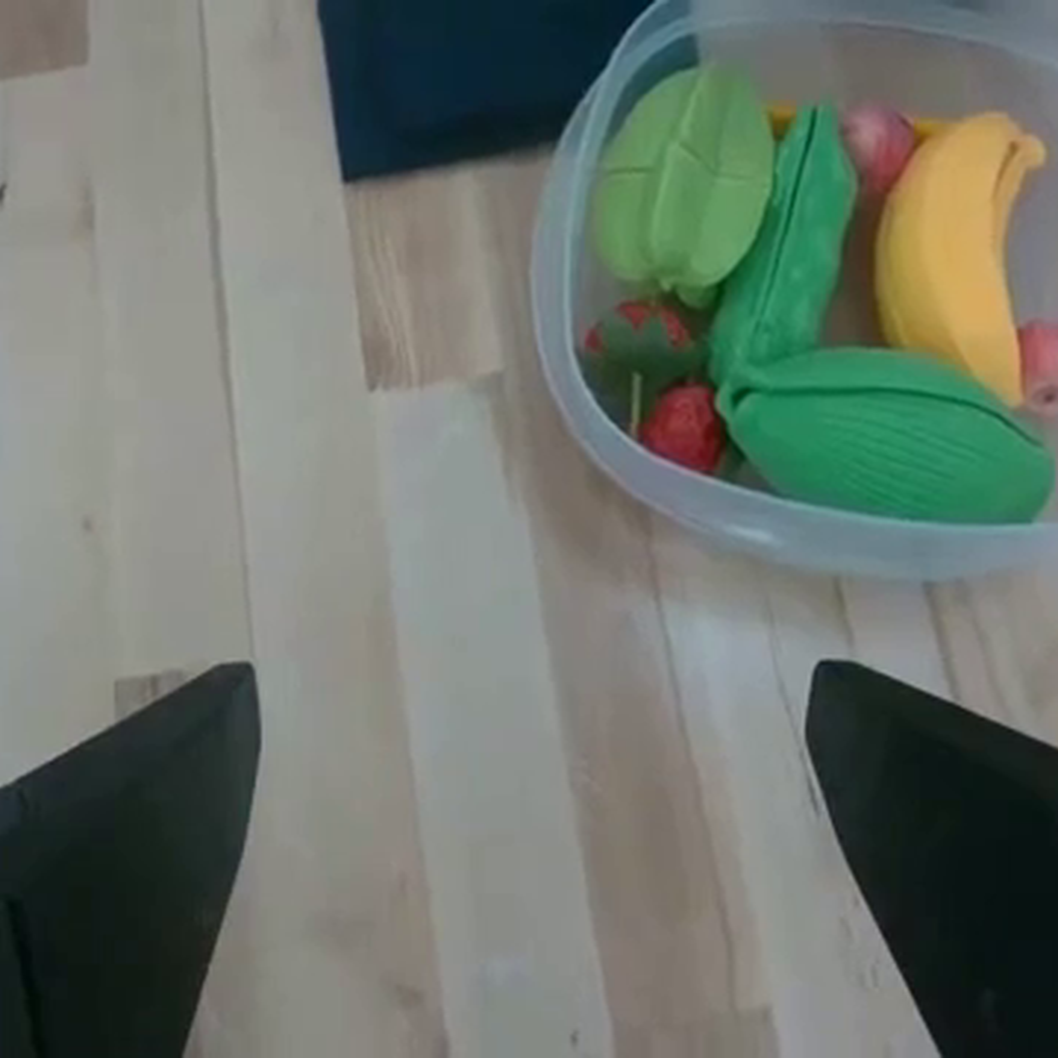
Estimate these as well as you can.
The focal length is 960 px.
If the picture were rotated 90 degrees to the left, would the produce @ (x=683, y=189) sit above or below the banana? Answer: below
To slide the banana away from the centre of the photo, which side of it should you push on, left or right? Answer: left
